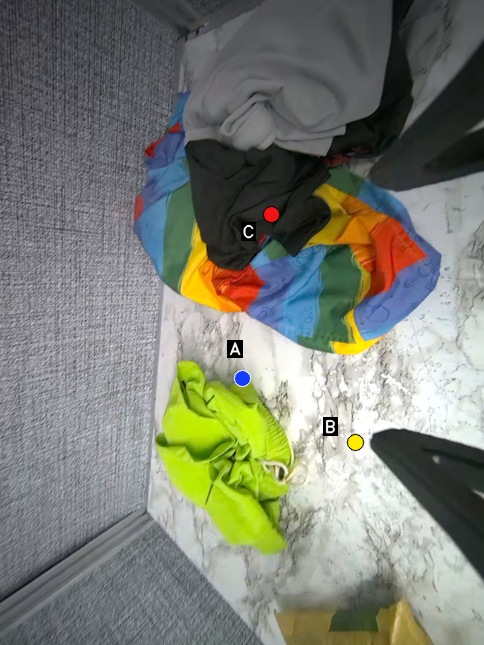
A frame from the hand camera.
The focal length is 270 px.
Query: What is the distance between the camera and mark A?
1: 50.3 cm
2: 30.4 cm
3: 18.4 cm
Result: 1: 50.3 cm
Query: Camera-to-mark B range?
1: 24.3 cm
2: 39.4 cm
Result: 2: 39.4 cm
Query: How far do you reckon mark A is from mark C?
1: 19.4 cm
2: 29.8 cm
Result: 2: 29.8 cm
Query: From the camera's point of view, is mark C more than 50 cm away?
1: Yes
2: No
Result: 2: No
